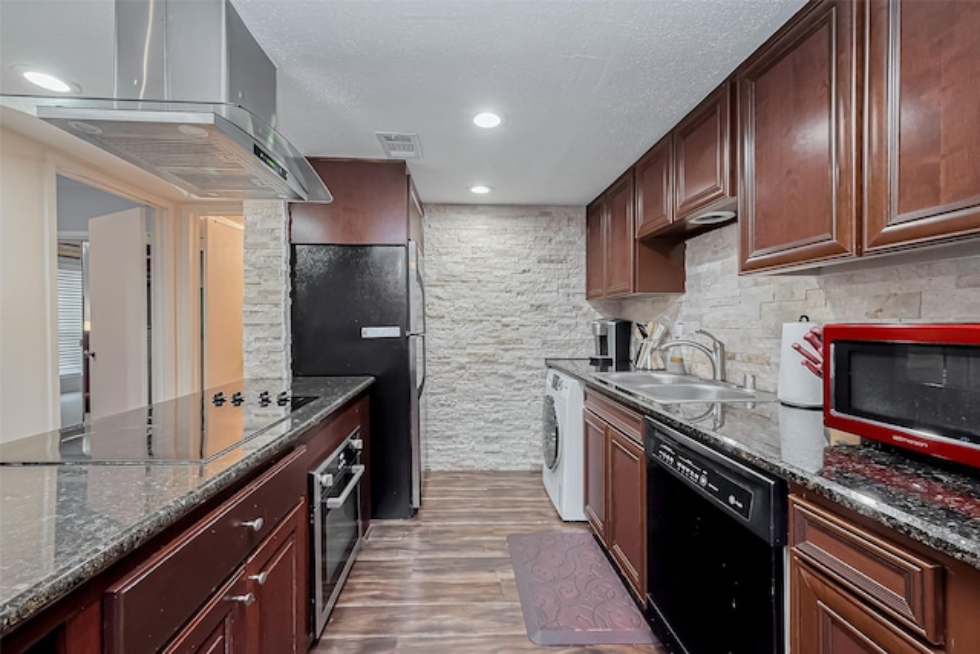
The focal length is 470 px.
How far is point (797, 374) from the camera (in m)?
1.70
